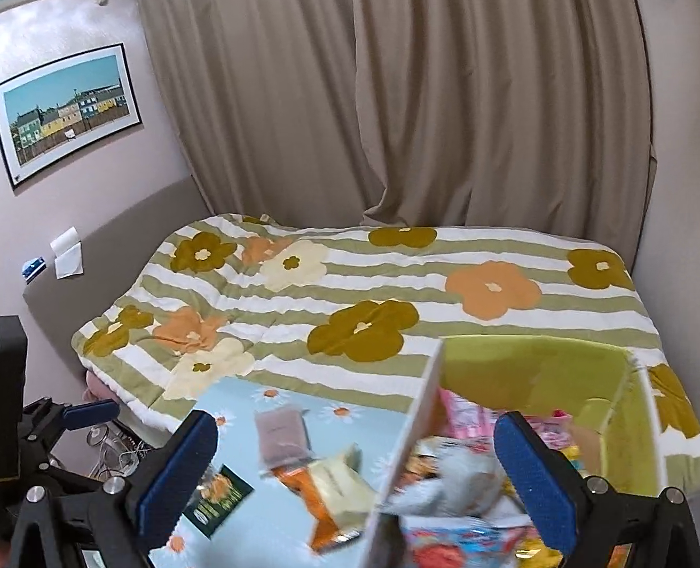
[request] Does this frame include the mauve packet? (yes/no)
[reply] yes
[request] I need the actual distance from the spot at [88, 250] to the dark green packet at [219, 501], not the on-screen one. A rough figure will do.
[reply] 127 cm
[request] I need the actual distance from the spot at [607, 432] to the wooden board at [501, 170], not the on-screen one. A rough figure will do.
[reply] wooden board not visible
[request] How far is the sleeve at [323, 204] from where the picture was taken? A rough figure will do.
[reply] not in view
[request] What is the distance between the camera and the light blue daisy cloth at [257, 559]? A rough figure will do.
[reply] 28 cm
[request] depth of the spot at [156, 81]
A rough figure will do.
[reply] 133 cm
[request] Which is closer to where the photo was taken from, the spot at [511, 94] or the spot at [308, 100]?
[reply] the spot at [511, 94]
